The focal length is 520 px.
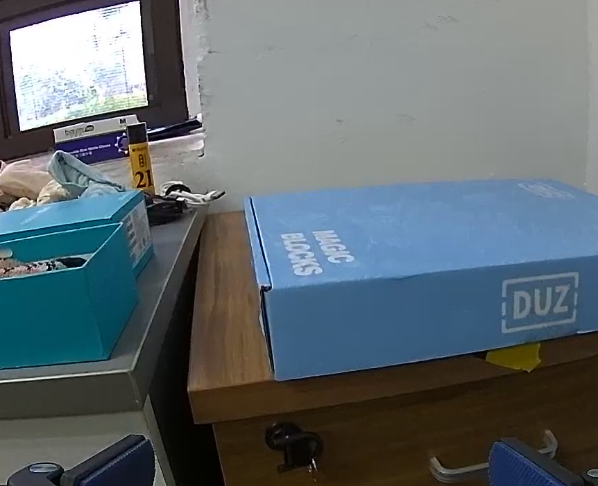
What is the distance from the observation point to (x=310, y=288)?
26.7 centimetres

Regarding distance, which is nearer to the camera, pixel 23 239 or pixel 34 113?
pixel 23 239

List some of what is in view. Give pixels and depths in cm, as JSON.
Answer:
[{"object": "open teal box", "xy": [4, 303], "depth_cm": 24.1}, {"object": "wooden drawer cabinet", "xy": [437, 448], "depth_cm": 32.1}, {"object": "small yellow-labelled bottle", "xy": [139, 156], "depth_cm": 61.9}]

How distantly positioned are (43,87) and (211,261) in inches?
52.88

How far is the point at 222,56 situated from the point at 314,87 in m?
0.129

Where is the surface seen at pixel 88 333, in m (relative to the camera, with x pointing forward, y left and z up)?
(0.249, 0.108, -0.044)

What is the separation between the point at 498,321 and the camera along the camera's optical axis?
0.285m

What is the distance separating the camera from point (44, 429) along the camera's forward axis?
0.839 ft

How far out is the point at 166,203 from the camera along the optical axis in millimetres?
512

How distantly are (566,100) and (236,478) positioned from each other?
0.701 meters

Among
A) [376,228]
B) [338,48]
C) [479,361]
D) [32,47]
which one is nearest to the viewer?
[479,361]

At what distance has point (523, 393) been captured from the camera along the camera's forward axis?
321 mm

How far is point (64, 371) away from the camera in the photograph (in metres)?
0.247

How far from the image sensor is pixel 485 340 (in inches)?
11.31

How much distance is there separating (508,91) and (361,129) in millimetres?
226

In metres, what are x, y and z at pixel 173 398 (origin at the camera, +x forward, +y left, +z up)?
(0.317, 0.082, -0.098)

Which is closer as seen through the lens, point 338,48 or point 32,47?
point 338,48

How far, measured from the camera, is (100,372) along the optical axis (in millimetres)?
244
